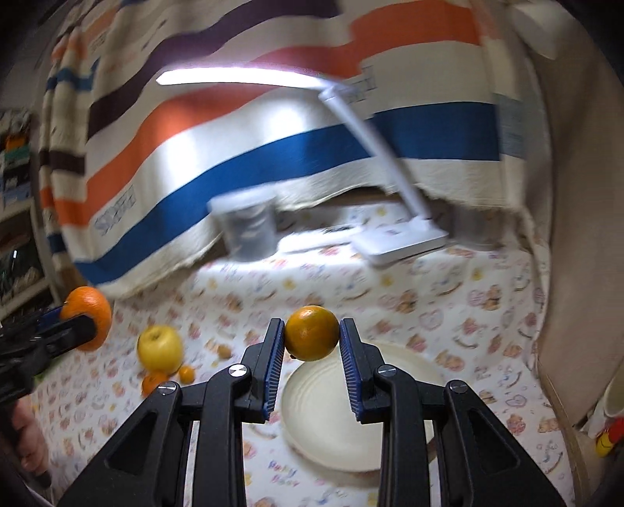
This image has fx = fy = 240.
Q1. From the camera's point of view, which is nearer: the cream plate near column 332, row 421 or the bear-print cloth near column 448, row 312?
Options: the cream plate | the bear-print cloth
A1. the cream plate

Q2. the grey lidded tub near column 249, row 230 vs the white desk lamp near column 406, row 241, which is further away
Options: the grey lidded tub | the white desk lamp
A2. the grey lidded tub

Q3. At what distance from the camera does the yellow apple near column 159, row 347 appear?
Options: 21.6 centimetres | 30.7 centimetres
A3. 30.7 centimetres

Q4. Which is nearer in depth, the spot at column 482, row 404 or the spot at column 251, row 290?
Options: the spot at column 251, row 290 | the spot at column 482, row 404
A4. the spot at column 482, row 404

Q5. the depth at the spot at column 213, row 185?
Options: 35.9 centimetres | 121.5 centimetres | 66.1 centimetres
A5. 35.9 centimetres

Q6. What distance separates the spot at column 470, row 244 from the camera?
Options: 17.2 centimetres | 6.1 centimetres | 28.8 centimetres | 10.2 centimetres
A6. 28.8 centimetres

Q7. Taking the spot at column 402, row 165 as the reference, how far behind it is the spot at column 190, row 241 in depth?
Options: 3.2 centimetres | 14.4 centimetres | 6.8 centimetres
A7. 6.8 centimetres

